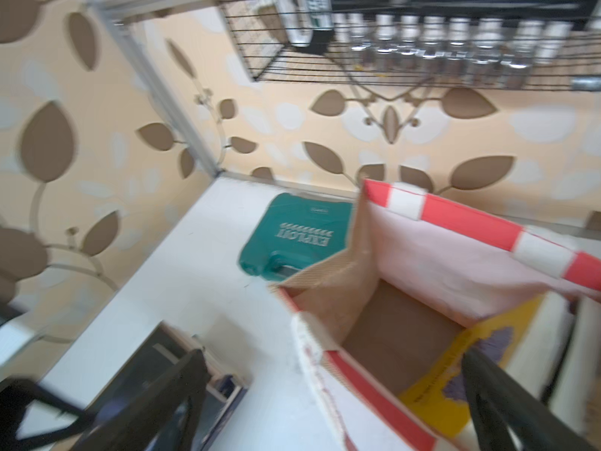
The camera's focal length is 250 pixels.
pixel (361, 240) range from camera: 310 mm
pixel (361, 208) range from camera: 287 mm
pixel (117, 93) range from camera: 644 mm
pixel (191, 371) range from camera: 90 mm
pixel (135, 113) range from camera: 683 mm
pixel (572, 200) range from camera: 386 mm
